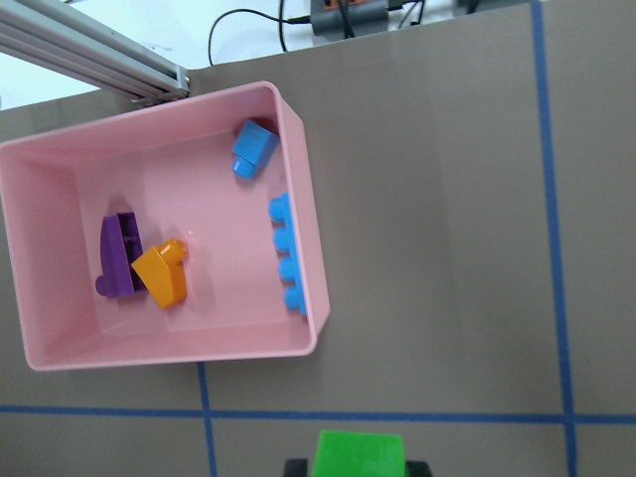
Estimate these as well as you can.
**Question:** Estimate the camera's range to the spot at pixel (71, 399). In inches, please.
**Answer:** Somewhere near 23.4 in.

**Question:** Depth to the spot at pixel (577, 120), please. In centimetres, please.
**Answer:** Around 43.2 cm.

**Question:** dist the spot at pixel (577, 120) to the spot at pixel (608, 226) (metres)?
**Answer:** It comes to 0.103 m.

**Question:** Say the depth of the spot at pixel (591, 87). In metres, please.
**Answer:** Approximately 0.427 m.

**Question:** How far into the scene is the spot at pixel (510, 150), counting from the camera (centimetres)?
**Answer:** 44.8 cm from the camera.

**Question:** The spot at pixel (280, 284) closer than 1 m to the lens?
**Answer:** yes

